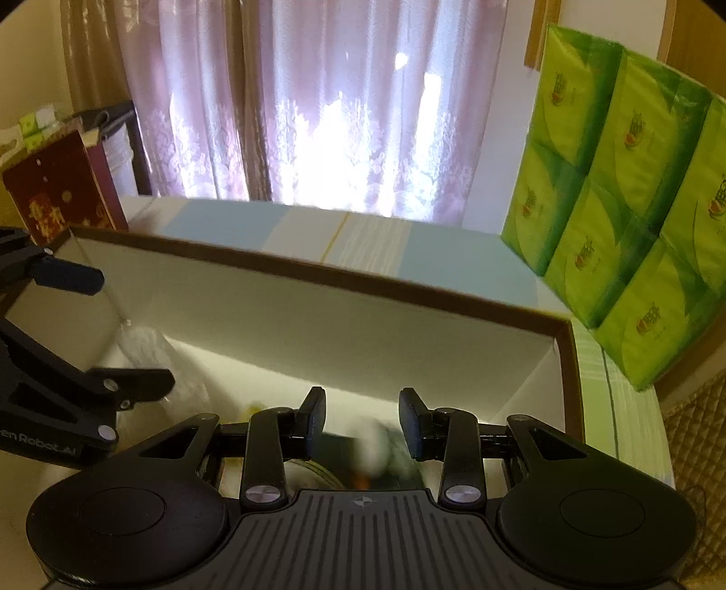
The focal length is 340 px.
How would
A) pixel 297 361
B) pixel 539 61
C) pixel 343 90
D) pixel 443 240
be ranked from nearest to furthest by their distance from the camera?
pixel 297 361 < pixel 443 240 < pixel 539 61 < pixel 343 90

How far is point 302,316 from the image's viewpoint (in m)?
0.183

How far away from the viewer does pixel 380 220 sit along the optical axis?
1.286 ft

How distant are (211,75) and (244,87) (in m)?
0.146

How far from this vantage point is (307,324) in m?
0.187

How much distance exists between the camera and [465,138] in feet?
3.437

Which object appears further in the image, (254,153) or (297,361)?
(254,153)

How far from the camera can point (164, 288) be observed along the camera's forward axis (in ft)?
0.659

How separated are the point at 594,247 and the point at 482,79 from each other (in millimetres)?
917

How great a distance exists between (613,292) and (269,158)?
120.2cm

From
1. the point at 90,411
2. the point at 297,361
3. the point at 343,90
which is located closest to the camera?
the point at 90,411

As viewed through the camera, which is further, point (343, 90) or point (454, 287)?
point (343, 90)

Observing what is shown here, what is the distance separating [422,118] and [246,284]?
1.078 metres

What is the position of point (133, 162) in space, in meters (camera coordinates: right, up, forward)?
(-0.980, 0.584, 1.141)

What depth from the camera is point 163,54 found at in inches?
34.84

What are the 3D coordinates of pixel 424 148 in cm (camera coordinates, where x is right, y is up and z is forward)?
(21.5, 51.8, 111.6)

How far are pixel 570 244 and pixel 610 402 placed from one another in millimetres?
154

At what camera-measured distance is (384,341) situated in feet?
0.593

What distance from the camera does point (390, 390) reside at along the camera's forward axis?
0.219m

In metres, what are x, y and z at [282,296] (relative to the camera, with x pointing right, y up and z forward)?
(-0.042, 0.000, 0.174)

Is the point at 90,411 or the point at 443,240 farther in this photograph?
the point at 443,240

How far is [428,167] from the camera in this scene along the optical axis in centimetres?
116.7

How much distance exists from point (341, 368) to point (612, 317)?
254 millimetres
